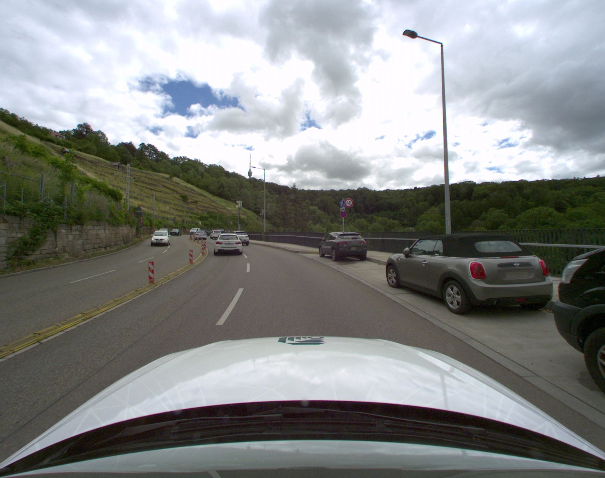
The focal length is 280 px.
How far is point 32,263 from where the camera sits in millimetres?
12108

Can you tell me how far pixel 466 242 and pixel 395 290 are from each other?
232cm

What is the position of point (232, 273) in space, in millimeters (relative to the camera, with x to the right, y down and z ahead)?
(-2553, 1248, 10240)

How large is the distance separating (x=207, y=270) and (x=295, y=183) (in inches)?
1497

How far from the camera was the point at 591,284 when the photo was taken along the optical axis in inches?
105

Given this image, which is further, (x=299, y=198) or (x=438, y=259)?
(x=299, y=198)

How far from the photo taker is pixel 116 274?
1090 centimetres

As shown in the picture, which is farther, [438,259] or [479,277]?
[438,259]

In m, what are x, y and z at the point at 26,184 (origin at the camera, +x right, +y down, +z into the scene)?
(-14.69, -2.86, 14.60)

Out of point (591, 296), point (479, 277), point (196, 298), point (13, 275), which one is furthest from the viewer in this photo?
point (13, 275)

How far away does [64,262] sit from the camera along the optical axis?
1389cm

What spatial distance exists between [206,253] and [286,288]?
1361 centimetres

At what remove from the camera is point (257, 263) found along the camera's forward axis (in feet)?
44.0

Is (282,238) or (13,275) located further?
(282,238)

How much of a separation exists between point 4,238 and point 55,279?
129 inches

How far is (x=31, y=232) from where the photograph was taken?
1289cm

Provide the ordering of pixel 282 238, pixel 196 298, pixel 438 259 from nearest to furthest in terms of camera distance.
pixel 438 259 → pixel 196 298 → pixel 282 238

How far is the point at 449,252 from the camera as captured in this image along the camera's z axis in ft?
17.9

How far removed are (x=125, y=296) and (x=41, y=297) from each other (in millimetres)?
2485

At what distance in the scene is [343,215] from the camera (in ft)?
61.7

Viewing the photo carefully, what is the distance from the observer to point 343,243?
13952 mm

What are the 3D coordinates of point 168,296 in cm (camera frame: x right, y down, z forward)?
(-327, 138, 683)

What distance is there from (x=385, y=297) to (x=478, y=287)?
6.59 feet
